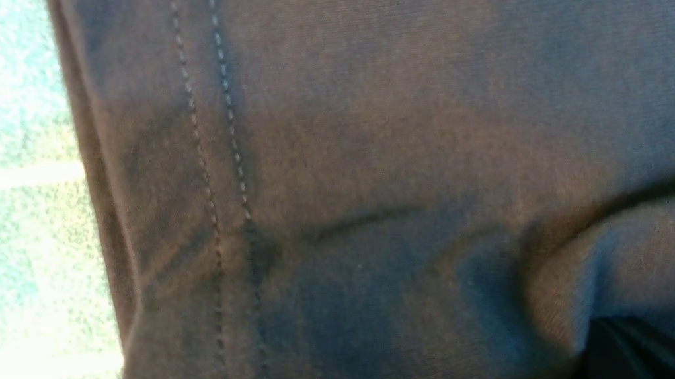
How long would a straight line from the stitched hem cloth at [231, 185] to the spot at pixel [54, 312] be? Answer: 4.1 cm
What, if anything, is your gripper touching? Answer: Apparently some dark fabric
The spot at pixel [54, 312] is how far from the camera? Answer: 11.1 cm
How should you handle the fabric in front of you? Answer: Pinch a fold gently and lift it slowly so the cloth doesn't snag or bunch up further.
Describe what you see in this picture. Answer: A close-up of dark brownish-grey fabric with two rows of stitching near its left edge and folds at the lower right, lying against a bright, pale surface.
